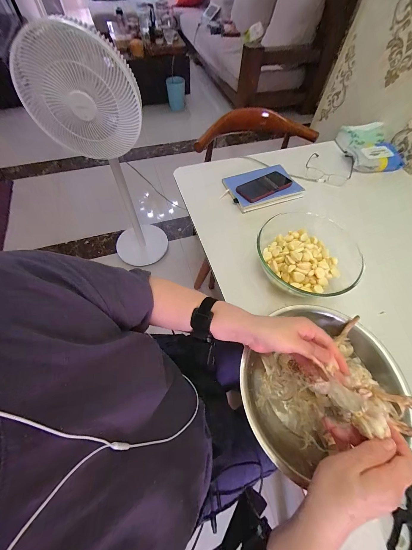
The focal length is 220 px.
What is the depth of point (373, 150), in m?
0.698
